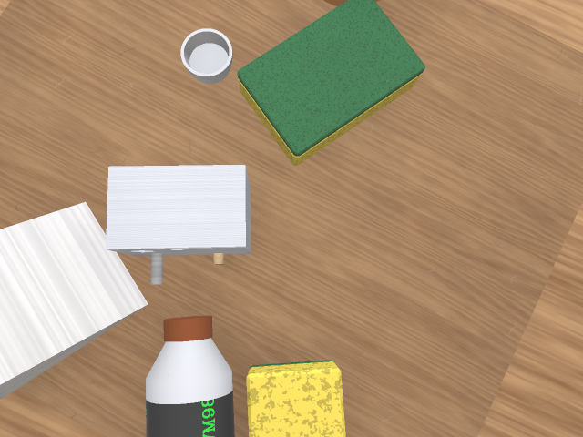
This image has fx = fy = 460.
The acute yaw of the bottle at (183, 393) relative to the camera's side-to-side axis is 87°.
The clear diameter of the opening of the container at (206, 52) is 3.2 cm.
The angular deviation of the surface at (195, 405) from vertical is 73°.
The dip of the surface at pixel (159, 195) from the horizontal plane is 0°.
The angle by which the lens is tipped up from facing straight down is 9°.
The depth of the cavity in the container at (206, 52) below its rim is 1.3 cm.
